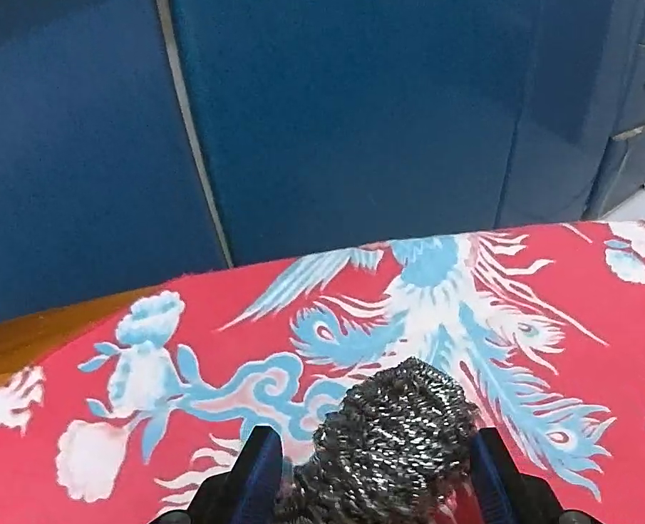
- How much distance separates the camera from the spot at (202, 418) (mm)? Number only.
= 155
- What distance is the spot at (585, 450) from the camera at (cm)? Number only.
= 12.5
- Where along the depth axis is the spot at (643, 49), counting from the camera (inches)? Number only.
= 26.2
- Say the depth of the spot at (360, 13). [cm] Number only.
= 38.4
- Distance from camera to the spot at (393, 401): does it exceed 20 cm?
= no
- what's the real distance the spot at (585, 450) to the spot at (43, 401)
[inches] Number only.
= 9.0
